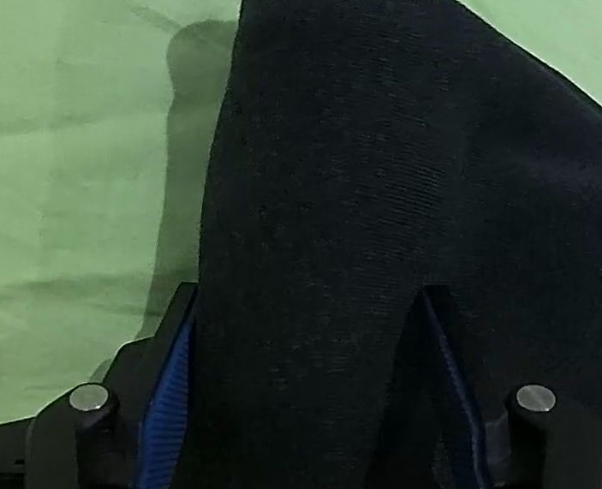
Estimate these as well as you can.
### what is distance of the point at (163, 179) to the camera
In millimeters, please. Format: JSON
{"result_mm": 135}

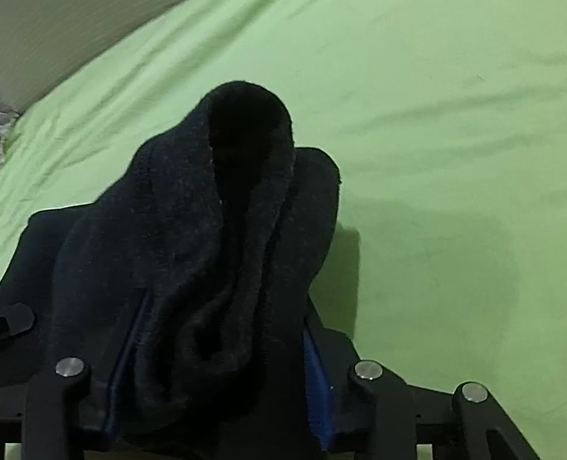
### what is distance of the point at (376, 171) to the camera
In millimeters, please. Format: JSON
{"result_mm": 198}

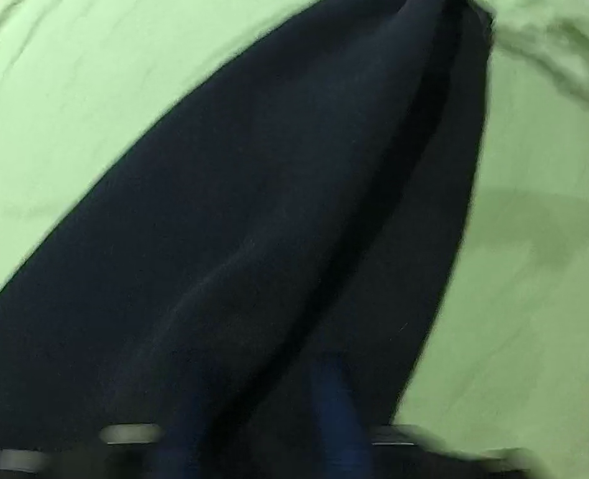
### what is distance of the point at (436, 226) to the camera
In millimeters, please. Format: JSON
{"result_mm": 179}

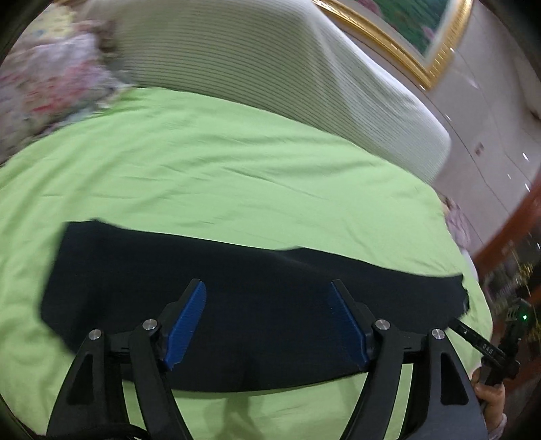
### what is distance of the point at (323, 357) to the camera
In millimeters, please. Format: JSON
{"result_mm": 179}

